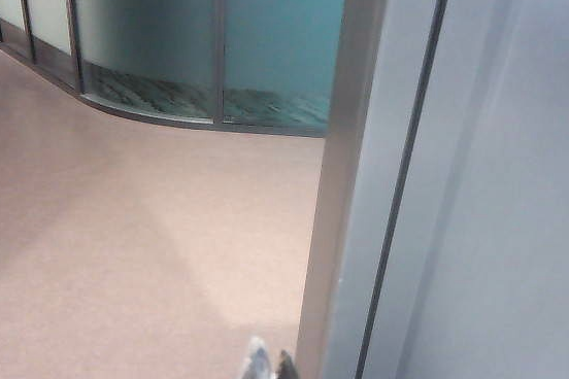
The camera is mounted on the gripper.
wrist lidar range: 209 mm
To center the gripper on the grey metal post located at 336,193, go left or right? right
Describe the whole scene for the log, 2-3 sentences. An indoor view over a plain pinkish-beige floor, with a curved run of dark-framed glassy panels at the back. A grey vertical frame and a smooth pale grey-blue surface fill the right side. The tips of what look like gripper fingers poke in at the bottom edge.
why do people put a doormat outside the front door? So people can wipe dirt and water off their shoes before coming in.
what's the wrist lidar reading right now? The wrist lidar reads 209 mm.
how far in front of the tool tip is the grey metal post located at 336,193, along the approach roughly 17.6 cm
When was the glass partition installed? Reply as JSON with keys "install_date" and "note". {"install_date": null, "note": "can't tell from the photo"}
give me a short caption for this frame Floor and curved glass partition past a grey frame
